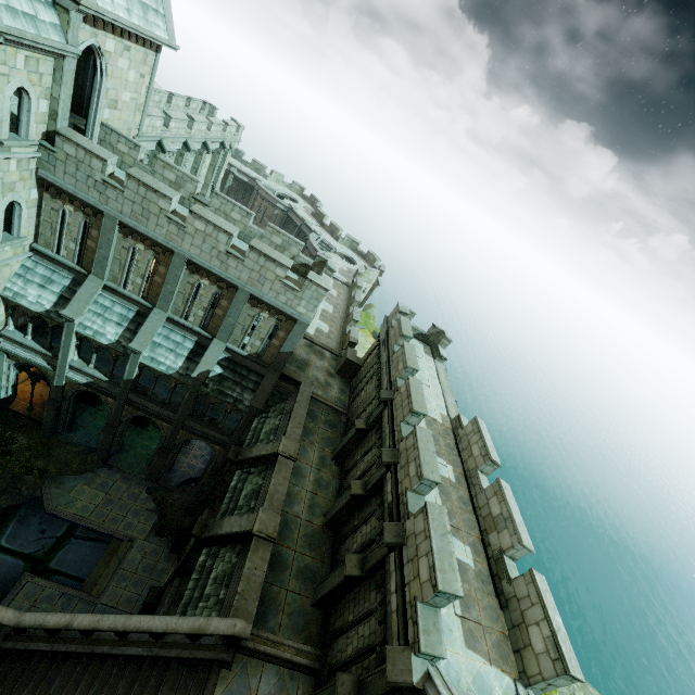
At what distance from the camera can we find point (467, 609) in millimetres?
9227

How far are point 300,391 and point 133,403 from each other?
935cm

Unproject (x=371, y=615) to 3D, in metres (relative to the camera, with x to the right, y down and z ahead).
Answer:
(0.70, 7.67, 9.95)

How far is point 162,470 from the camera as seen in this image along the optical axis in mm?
22219

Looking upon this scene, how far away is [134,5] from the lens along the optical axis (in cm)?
1449

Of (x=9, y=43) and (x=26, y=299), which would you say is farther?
(x=26, y=299)

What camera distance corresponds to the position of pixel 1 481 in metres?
18.1

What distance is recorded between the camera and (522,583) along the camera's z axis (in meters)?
9.66

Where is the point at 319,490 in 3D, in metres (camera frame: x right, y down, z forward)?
(-1.23, 6.35, 15.45)

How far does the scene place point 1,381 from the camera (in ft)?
62.5

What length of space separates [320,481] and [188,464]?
1281 centimetres

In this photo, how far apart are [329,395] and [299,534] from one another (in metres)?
8.62

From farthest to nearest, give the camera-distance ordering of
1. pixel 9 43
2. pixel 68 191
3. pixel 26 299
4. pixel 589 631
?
pixel 589 631 > pixel 26 299 > pixel 68 191 > pixel 9 43

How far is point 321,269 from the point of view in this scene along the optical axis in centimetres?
1938

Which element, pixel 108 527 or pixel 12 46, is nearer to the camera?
pixel 12 46

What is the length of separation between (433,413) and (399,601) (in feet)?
28.8

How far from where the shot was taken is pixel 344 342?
25.3 metres

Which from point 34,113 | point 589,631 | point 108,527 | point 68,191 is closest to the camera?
point 34,113

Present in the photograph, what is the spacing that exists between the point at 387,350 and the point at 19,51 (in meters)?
17.9

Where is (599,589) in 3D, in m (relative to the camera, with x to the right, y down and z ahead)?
(44.75, 42.83, 61.59)

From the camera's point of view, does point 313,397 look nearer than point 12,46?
No

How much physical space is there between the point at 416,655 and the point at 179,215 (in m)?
17.3

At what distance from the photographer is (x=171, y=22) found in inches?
669
